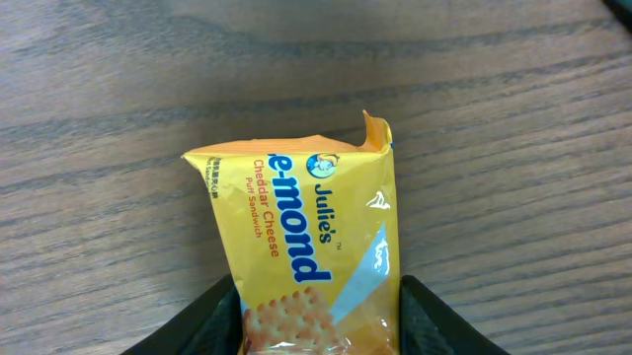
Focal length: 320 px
camera to the yellow snack packet located at (x=301, y=191) distance pls
(in inches)
Answer: 3.1 in
Please give the horizontal and the vertical move that line up the jaws with the yellow snack packet located at (x=301, y=191). (in inches)
Answer: Left by 0.1 in and up by 1.4 in
